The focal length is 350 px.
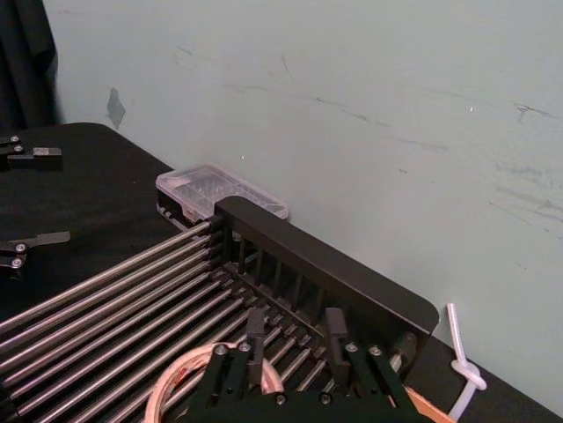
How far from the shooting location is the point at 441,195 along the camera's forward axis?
0.977ft

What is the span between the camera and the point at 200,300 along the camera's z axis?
1.091 feet

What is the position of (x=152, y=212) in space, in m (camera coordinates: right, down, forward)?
(-0.173, -0.005, 0.456)

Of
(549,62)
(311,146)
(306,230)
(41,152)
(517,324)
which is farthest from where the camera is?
(306,230)

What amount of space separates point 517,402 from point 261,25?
0.427m

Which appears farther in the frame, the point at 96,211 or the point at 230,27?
the point at 96,211

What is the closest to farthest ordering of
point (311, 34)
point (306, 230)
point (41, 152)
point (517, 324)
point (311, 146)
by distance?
point (41, 152)
point (517, 324)
point (311, 34)
point (311, 146)
point (306, 230)

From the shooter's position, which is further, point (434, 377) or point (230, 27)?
point (230, 27)

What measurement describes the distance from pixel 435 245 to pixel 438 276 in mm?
32

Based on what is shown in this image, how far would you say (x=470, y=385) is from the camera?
287mm

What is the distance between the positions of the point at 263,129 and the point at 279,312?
21.1cm

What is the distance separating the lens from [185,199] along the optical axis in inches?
15.86

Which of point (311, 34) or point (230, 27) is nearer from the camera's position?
point (311, 34)

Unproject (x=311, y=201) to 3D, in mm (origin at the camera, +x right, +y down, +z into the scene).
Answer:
(32, -17, 399)

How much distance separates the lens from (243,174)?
0.464 meters

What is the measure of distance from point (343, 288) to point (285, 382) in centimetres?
9.1

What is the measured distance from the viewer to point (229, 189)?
17.14 inches

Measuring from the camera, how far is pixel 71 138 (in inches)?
24.45

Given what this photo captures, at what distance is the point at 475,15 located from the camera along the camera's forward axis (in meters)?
0.238

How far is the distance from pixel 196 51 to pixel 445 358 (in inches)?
17.71

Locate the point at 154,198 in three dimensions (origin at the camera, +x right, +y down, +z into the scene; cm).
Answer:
(-18.1, -2.5, 48.6)

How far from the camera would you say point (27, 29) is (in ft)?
2.384

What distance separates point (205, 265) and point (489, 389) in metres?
0.281
